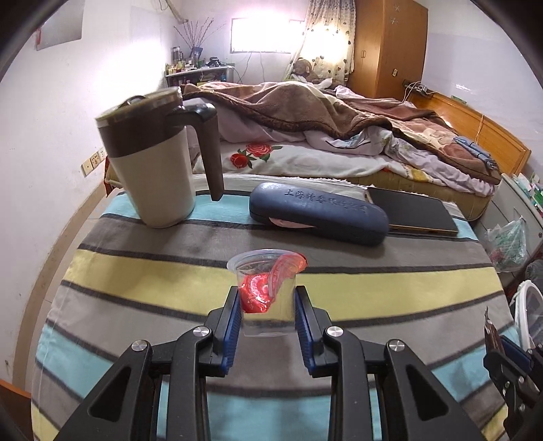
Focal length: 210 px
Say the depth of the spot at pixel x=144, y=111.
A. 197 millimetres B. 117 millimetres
B
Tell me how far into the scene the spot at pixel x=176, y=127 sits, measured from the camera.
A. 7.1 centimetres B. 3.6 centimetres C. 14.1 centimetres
C
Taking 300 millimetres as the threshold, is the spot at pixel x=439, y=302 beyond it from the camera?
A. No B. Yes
A
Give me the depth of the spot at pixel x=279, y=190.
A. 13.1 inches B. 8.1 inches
B
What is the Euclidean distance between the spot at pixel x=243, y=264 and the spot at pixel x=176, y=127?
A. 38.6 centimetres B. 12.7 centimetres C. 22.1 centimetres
B
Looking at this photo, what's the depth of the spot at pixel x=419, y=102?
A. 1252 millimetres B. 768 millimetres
A
